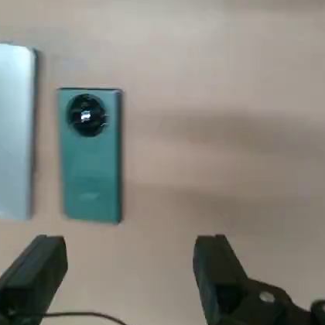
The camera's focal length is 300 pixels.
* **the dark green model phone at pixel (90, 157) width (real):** 7 centimetres
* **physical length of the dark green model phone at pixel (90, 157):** 15 centimetres
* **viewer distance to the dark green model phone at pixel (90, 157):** 33 centimetres
